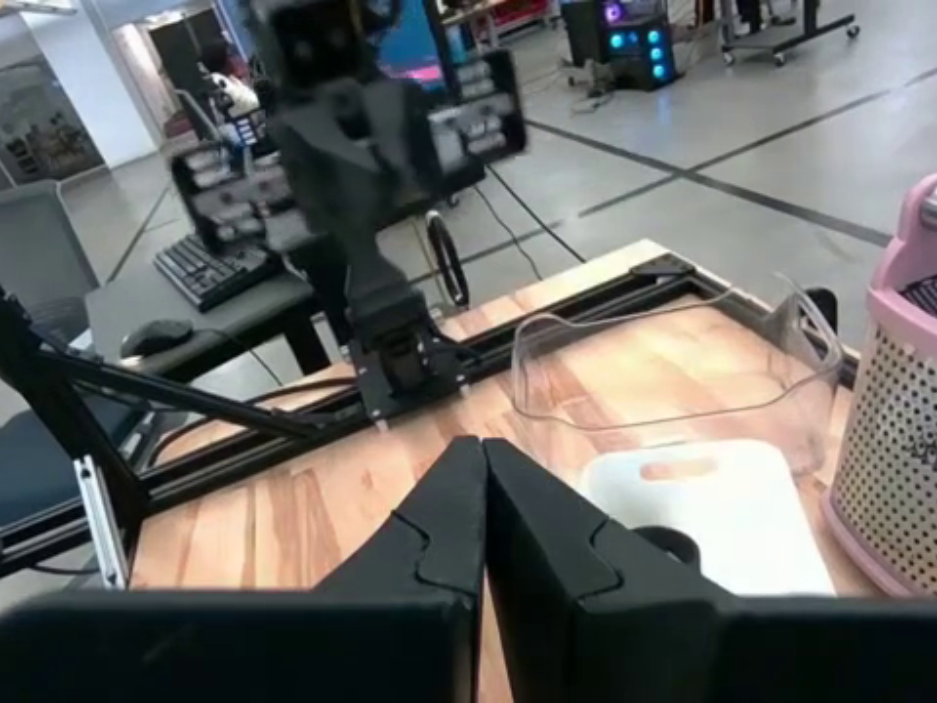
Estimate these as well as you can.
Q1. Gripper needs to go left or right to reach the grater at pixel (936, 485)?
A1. Right

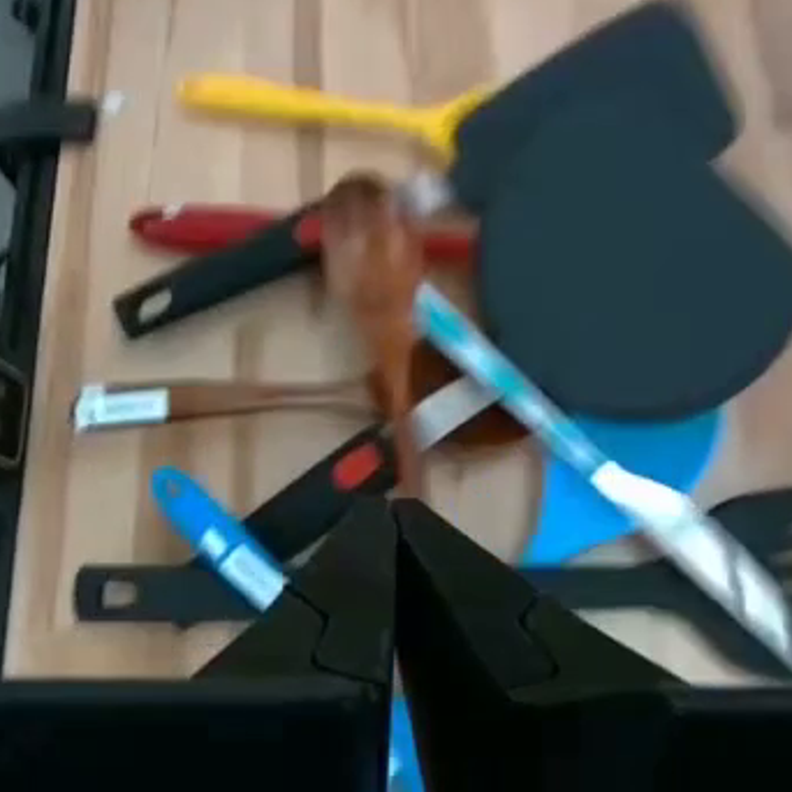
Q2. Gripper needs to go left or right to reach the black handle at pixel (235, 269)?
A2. Left

